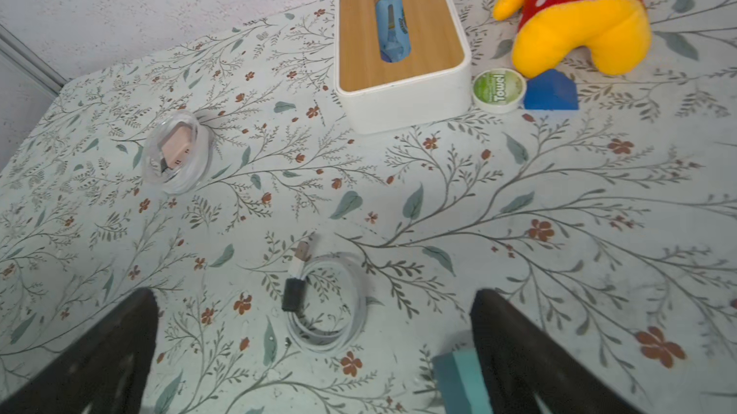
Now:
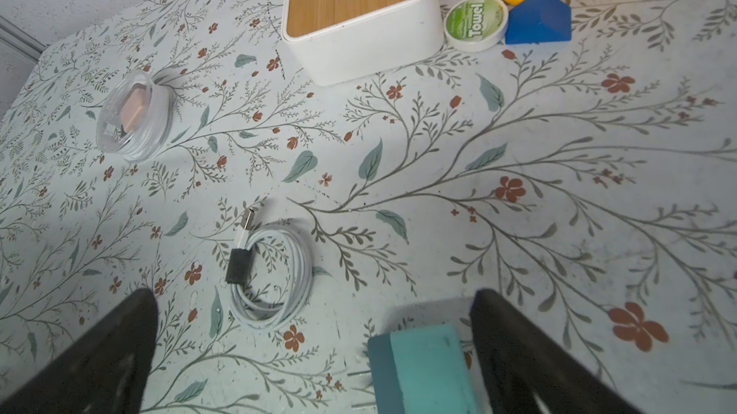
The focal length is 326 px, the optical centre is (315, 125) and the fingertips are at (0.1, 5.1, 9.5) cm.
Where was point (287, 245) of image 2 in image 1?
[341, 276]
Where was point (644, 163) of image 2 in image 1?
[648, 211]
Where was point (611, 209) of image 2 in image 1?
[627, 248]
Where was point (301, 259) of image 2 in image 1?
[357, 289]
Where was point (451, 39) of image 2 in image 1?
[478, 101]
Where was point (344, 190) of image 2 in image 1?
[390, 228]
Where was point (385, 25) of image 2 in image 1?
[429, 87]
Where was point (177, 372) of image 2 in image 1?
[231, 400]
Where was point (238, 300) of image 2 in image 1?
[295, 327]
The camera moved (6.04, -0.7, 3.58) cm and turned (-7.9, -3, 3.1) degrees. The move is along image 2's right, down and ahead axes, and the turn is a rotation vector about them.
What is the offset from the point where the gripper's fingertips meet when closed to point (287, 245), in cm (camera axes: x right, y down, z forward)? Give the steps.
Same point in image 1: (341, 276)
Lens distortion: small
With the camera's turn undone = (341, 276) rotated by (7.9, 3, -3.1) degrees = (363, 223)
Disparity in x = 363 - 287 = 76 px
Pixels from centre = 363 - 315 = 48 px
Depth = (focal length * move right - pixels from centre * move ahead) / disparity = (326 * 6.04 - 48 * 3.58) / 76 = (1969.04 - 171.84) / 76 = 1797.2 / 76 = 23.6 cm
Right of the camera: about -2.0 cm
Down from the camera: about 8.2 cm
From the fingertips = (right, down, depth) - fingertips = (-2.0, 8.2, 23.6) - (0.1, 5.1, 9.5) = (-2.1, 3.1, 14.1) cm
Between the fingers? no
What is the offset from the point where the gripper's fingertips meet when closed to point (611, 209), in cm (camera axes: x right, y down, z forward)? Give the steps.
Same point in image 1: (627, 248)
Lens distortion: small
With the camera's turn undone = (627, 248) rotated by (7.9, 3, -3.1) degrees = (653, 187)
Disparity in x = 653 - 611 = 42 px
Pixels from centre = 653 - 315 = 338 px
Depth = (focal length * move right - pixels from centre * move ahead) / disparity = (326 * 6.04 - 338 * 3.58) / 42 = (1969.04 - 1210.04) / 42 = 759 / 42 = 18.1 cm
Right of the camera: about 16.5 cm
Down from the camera: about 4.4 cm
From the fingertips = (right, down, depth) - fingertips = (16.5, 4.4, 18.1) - (0.1, 5.1, 9.5) = (16.4, -0.7, 8.6) cm
Between the fingers? no
